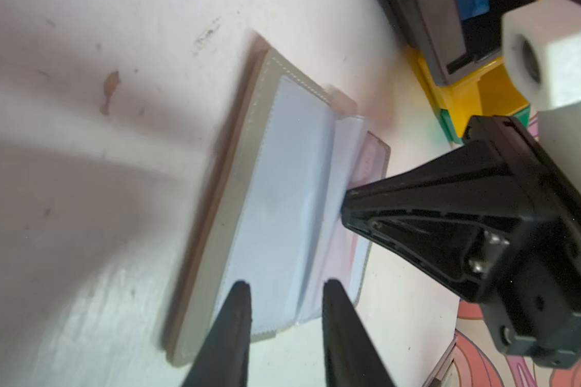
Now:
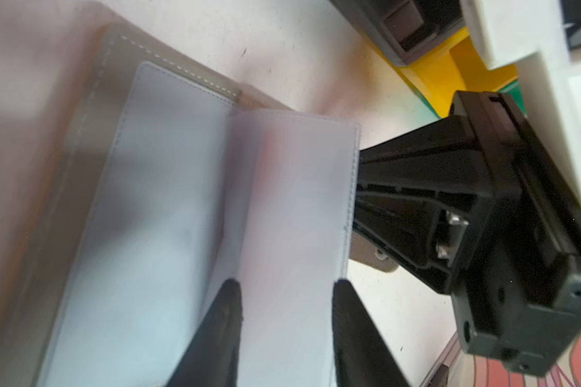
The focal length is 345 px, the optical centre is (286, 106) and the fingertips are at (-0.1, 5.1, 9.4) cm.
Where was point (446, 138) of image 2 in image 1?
[477, 163]
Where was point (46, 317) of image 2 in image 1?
[219, 267]
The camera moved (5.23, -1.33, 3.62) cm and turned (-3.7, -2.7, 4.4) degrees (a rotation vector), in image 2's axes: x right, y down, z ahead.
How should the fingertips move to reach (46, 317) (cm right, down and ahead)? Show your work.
Same point in image 1: (219, 267)
Lens distortion: small
With the camera's turn undone = (219, 267) rotated by (3.7, 2.7, -4.4) degrees = (249, 243)
Disparity in x = 249 - 46 = 203 px
Pixels from centre = 249 - 286 = -37 px
Depth = (focal length * move right - pixels from centre * move ahead) / disparity = (345 * 5.23 - (-37) * 3.62) / 203 = (1804.35 - (-133.94)) / 203 = 1938.29 / 203 = 9.5 cm
Right of the camera: about -6.7 cm
Down from the camera: about 5.5 cm
From the fingertips = (right, down, depth) - fingertips = (-6.7, 5.5, 9.5) - (-0.1, 5.1, 9.4) = (-6.6, 0.4, 0.1) cm
Between the fingers? no
